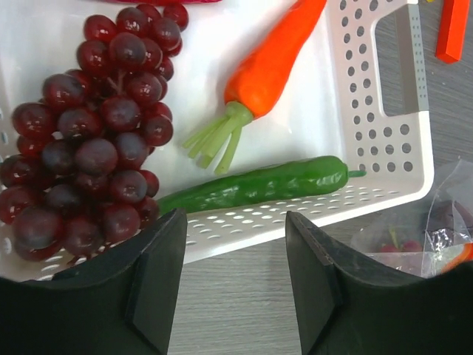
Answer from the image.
Query: To look directly at the basket seen at (332, 92), should a person sharing the camera's viewpoint turn right or left? Return JSON.
Result: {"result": "right"}
Query: If each half of the frame held a separate inventory, which half's inventory, left or right, would be missing the basket seen at (332, 92)? Return JSON.
Result: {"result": "left"}
